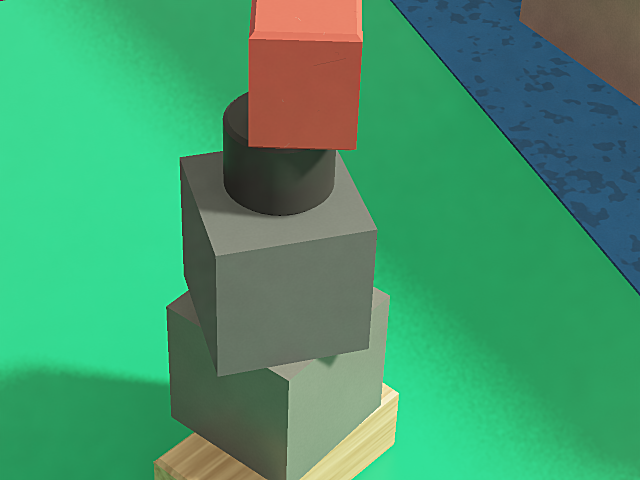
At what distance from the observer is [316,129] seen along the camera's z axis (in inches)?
14.52

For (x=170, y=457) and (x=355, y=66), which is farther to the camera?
(x=170, y=457)

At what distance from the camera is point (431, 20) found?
0.69 meters

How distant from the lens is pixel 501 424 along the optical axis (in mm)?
493

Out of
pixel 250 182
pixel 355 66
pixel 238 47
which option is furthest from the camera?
pixel 238 47

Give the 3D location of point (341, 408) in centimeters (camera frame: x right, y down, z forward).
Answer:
(0.6, 5.0, 43.9)

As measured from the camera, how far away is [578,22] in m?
0.65

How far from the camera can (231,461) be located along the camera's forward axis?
441 mm

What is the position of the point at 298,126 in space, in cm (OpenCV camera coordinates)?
(-0.5, -2.8, 36.8)

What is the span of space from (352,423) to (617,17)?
0.863 feet

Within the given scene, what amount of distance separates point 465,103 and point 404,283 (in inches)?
4.82

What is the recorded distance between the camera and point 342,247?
0.39m

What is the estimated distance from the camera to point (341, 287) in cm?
39.6

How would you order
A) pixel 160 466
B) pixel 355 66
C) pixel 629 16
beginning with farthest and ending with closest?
pixel 629 16 > pixel 160 466 > pixel 355 66

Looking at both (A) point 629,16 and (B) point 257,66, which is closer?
(B) point 257,66

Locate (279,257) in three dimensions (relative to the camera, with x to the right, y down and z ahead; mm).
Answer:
(-10, 5, 383)

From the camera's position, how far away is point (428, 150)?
2.001 ft

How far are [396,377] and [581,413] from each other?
0.06 m

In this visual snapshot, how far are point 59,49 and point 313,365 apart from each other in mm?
299

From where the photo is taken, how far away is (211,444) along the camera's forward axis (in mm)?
446

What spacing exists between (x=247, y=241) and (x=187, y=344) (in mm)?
59

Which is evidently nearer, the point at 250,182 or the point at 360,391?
the point at 250,182
